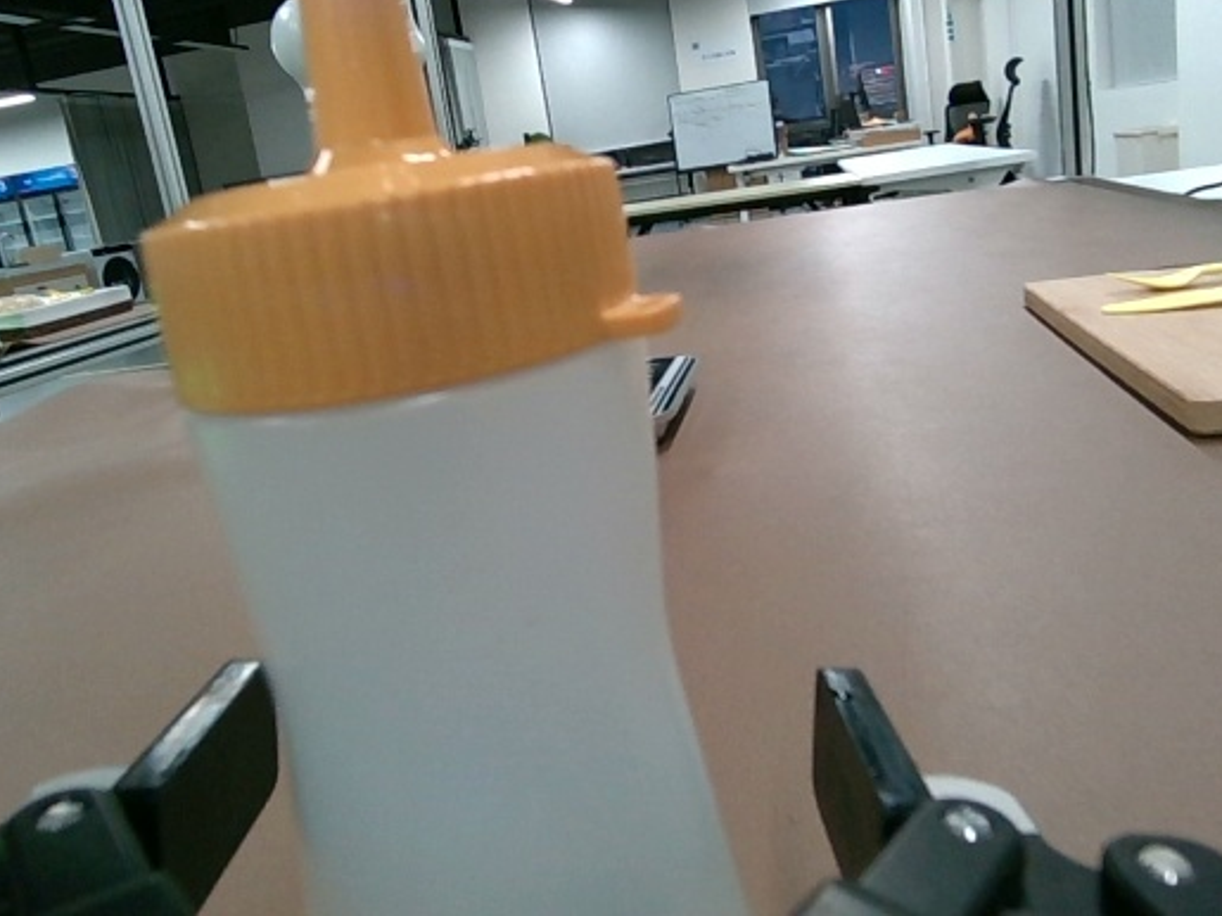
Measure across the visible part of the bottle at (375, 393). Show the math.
Physical size ≈ 5.3 cm
Edge pixels: (194, 441), (679, 315)
Size in the image = √((679 - 194)² + (441 - 315)²) = 501 px
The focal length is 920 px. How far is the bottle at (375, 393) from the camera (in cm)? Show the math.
Distance from the camera = focal length × physical size / size in the image = 920 × 5.3 / 501 = 9.7 cm
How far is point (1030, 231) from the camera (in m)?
1.082
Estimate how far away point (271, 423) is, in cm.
8.8
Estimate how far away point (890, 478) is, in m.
0.412
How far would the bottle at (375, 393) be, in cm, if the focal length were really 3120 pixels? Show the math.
Distance from the camera = focal length × physical size / size in the image = 3120 × 5.3 / 501 = 33.0 cm
